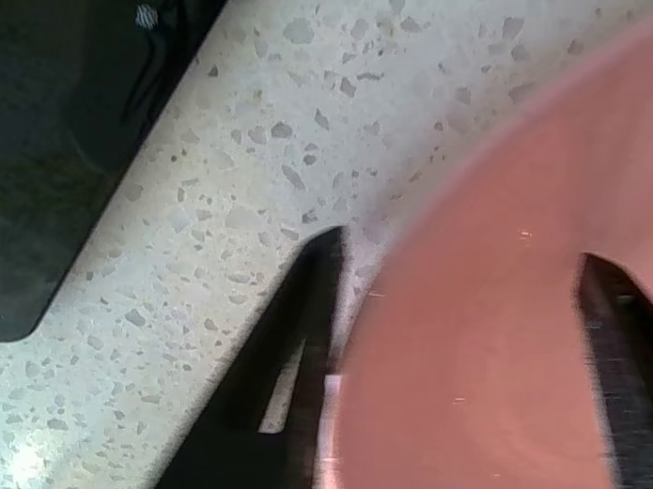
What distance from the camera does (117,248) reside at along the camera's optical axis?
5.31 inches

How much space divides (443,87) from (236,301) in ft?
0.217

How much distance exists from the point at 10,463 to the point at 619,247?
0.170 metres

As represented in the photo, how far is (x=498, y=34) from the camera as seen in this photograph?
0.362ft

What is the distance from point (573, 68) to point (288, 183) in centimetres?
6.0

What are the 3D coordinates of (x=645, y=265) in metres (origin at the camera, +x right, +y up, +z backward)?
(0.081, -0.005, -0.146)

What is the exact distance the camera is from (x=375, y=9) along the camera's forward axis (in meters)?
0.108

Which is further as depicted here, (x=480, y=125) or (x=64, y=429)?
(x=64, y=429)

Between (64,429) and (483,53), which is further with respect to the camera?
(64,429)

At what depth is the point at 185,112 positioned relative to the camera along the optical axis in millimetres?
118

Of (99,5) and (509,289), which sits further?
(509,289)

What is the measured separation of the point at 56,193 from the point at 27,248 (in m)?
0.014

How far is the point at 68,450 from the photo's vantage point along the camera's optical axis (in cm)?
17.0

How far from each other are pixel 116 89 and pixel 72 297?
0.052m

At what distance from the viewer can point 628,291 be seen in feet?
0.384

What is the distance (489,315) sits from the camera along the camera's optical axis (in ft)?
0.500

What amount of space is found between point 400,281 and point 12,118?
83 millimetres

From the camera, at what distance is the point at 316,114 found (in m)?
0.119

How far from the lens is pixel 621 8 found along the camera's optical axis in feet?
0.357

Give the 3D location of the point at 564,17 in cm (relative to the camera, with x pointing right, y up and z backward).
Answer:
(4.4, 4.1, -10.9)

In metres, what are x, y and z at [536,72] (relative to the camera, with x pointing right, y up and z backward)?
(0.041, 0.033, -0.115)
